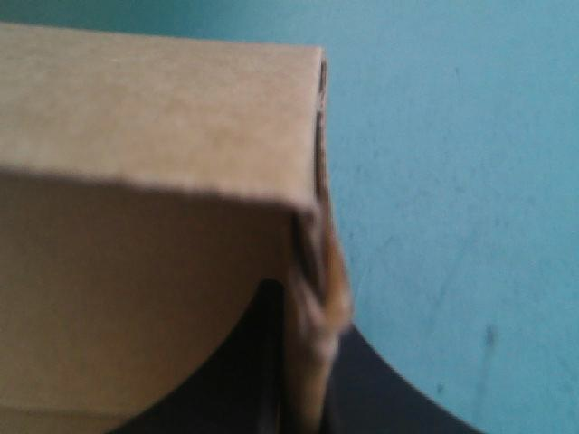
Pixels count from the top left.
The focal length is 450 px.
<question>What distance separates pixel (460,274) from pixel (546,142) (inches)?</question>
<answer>3.5 in</answer>
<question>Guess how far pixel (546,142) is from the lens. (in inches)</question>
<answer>9.8 in</answer>
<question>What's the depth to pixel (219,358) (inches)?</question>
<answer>3.2 in</answer>
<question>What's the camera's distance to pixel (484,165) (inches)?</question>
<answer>9.7 in</answer>
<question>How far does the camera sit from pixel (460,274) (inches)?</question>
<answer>9.3 in</answer>
